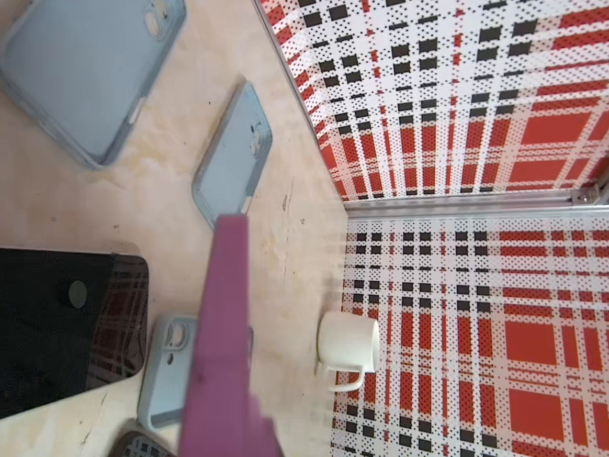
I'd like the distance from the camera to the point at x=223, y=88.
32.8 centimetres.
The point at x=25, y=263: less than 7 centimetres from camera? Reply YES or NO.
NO.
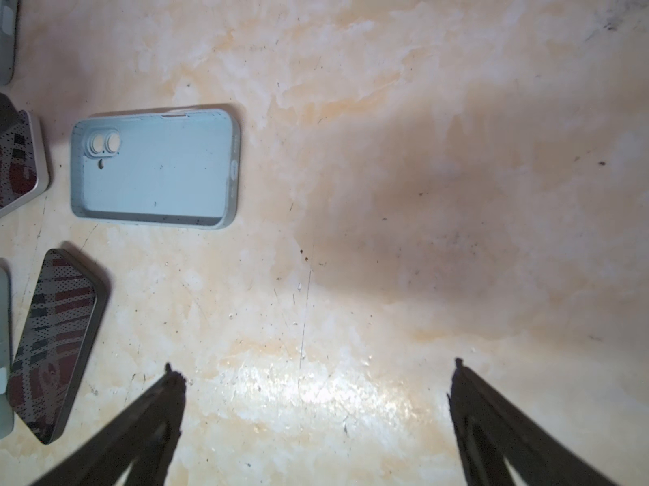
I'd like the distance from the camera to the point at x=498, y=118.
14.0 centimetres.
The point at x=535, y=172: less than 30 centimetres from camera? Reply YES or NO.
YES.
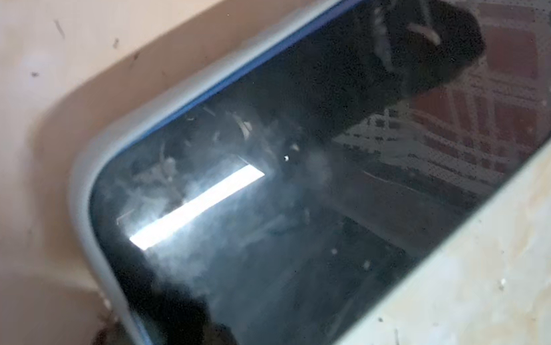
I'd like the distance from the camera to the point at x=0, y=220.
7.9 centimetres.
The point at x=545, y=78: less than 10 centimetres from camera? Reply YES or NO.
NO.
